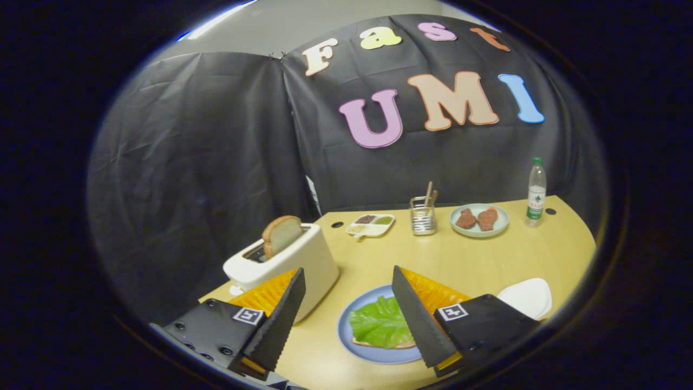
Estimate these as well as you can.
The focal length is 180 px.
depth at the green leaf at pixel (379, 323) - 23.2 centimetres.
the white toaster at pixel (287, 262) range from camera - 26.5 centimetres.
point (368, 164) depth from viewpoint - 89.3 centimetres.
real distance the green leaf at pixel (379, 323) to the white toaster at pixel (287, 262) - 19.8 centimetres.
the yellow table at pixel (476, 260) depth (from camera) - 33.2 centimetres.
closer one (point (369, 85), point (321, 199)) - Point (369, 85).
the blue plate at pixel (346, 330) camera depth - 23.3 centimetres.
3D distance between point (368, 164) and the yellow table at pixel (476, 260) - 71.3 centimetres.
